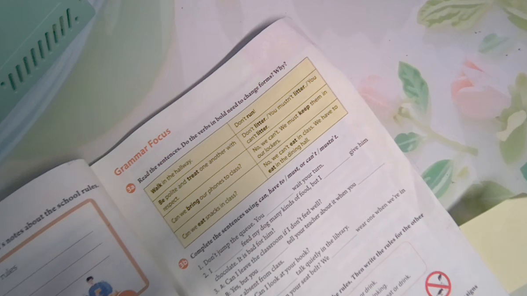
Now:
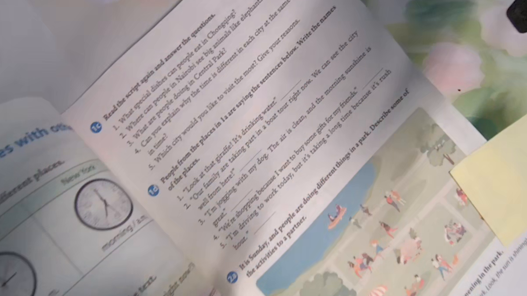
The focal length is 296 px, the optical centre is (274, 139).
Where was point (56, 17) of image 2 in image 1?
out of view
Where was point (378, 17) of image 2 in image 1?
out of view
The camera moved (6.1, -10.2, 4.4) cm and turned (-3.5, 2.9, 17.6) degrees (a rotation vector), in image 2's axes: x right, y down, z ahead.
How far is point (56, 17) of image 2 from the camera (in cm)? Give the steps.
Same point in image 1: out of view, so can't triangulate
Depth ≈ 16.8 cm
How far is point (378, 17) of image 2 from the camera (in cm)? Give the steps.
Same point in image 1: out of view, so can't triangulate
Depth ≈ 18.5 cm
